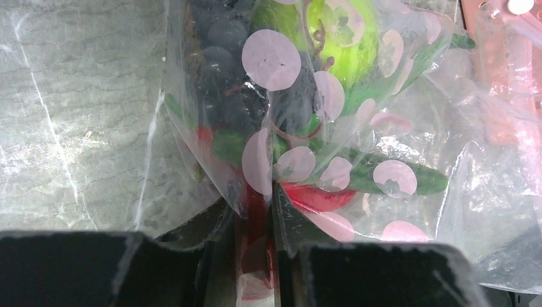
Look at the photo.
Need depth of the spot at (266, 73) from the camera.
0.124 meters

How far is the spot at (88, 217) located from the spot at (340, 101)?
0.154 meters

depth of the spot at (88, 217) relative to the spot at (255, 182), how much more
0.030 meters

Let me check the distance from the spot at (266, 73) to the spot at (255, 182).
0.049 meters

